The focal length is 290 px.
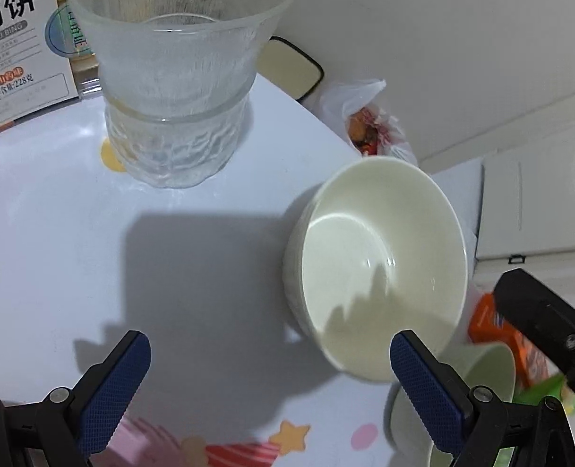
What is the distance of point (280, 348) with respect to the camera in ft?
0.537

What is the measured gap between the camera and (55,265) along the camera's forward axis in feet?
0.405

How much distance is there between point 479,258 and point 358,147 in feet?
3.105

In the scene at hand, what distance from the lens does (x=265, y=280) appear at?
166 mm

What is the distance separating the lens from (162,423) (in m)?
0.131

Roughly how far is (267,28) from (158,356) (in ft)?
0.520

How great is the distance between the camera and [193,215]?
15.7 cm

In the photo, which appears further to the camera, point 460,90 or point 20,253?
point 460,90

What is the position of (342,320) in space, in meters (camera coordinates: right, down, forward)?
(0.036, 0.056, 0.181)

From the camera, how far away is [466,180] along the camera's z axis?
1.364 metres

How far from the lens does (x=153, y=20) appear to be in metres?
0.095

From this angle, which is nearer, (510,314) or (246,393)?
(510,314)

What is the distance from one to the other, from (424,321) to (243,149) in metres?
0.152

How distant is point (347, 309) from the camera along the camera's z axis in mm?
183

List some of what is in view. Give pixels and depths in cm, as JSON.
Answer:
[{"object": "cartoon-print tablecloth", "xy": [47, 248], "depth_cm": 12.3}, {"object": "white bowl", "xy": [377, 267], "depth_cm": 19.7}, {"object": "green bowl", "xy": [494, 373], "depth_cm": 17.8}]

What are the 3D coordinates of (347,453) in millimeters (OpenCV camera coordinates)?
(48, 162, 168)

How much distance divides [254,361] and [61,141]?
0.591ft

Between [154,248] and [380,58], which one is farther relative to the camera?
[380,58]
